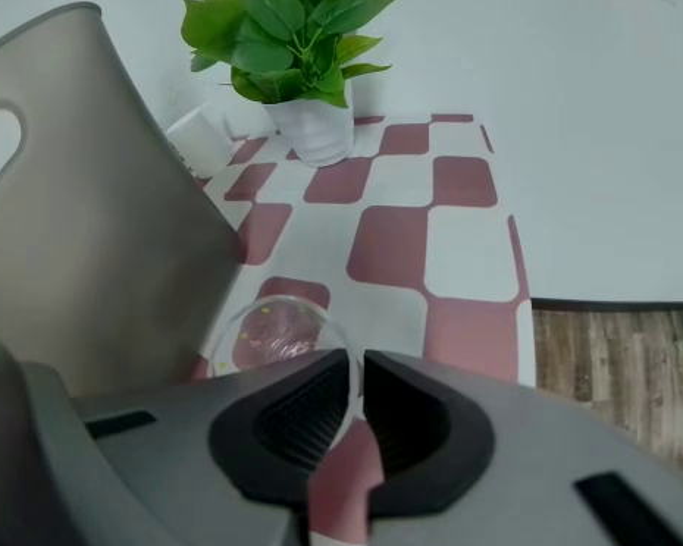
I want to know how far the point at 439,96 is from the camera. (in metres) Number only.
0.247

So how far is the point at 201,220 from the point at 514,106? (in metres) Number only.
0.428

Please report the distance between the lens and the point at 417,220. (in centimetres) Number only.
19.4

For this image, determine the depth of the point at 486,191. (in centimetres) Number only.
18.7

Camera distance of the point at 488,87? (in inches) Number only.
8.2

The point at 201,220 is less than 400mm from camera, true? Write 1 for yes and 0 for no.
1

